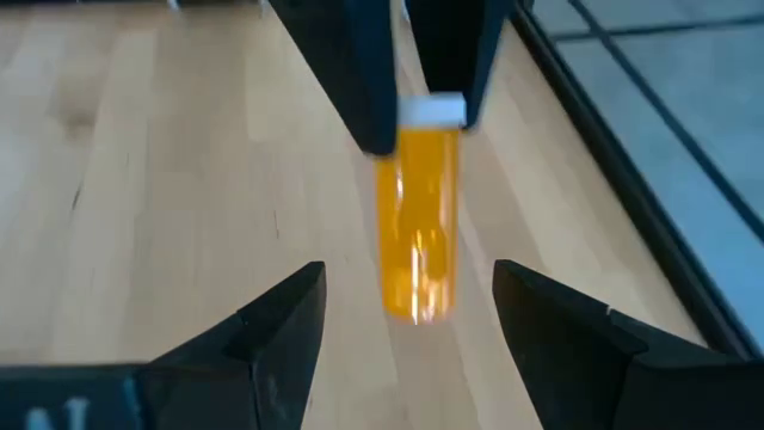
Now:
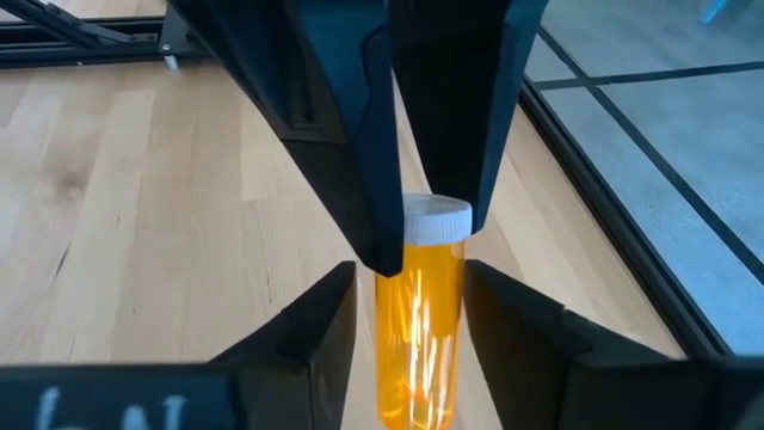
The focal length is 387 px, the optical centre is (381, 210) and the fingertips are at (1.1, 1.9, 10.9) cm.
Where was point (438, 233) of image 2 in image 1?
[431, 118]
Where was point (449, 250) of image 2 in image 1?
[442, 139]
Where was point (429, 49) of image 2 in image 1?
out of view
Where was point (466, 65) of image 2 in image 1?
out of view
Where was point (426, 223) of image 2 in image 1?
[420, 110]
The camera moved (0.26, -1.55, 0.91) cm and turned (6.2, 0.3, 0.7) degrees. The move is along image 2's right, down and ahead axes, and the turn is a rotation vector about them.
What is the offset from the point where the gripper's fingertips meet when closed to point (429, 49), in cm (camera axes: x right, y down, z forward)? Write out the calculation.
Match in image 1: out of view, so can't triangulate
Depth ≈ 10.0 cm
Right of the camera = (x − centre x) × depth ÷ focal length = (429 − 381) × 10.0 ÷ 387 = 1.2 cm
Down from the camera = (y − centre y) × depth ÷ focal length = (49 − 210) × 10.0 ÷ 387 = -4.2 cm
Offset = (right, down, depth) − fingertips = (1.2, -4.2, 10.0) − (1.1, 1.9, 10.9) = (0.1, -6.1, -0.9) cm
Between the fingers? no
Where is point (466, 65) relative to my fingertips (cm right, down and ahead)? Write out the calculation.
Match in image 1: out of view, so can't triangulate
Depth ≈ 9.3 cm
Right of the camera = (x − centre x) × depth ÷ focal length = (466 − 381) × 9.3 ÷ 387 = 2.0 cm
Down from the camera = (y − centre y) × depth ÷ focal length = (65 − 210) × 9.3 ÷ 387 = -3.5 cm
Offset = (right, down, depth) − fingertips = (2.0, -3.5, 9.3) − (1.1, 1.9, 10.9) = (0.9, -5.4, -1.6) cm
Between the fingers? no
